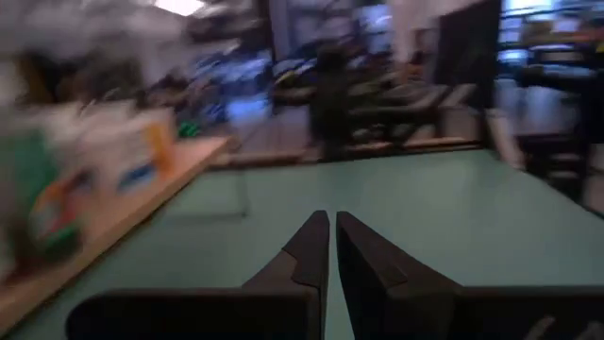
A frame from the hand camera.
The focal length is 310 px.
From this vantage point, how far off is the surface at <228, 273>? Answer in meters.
Approximately 0.402 m
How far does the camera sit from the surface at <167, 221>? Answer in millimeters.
Approximately 573 mm
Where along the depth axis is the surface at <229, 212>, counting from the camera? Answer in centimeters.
Approximately 57.5 cm
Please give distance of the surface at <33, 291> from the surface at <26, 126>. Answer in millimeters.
Approximately 92 mm
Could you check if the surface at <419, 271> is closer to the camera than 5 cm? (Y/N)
N
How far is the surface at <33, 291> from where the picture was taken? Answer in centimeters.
Approximately 16.9 cm
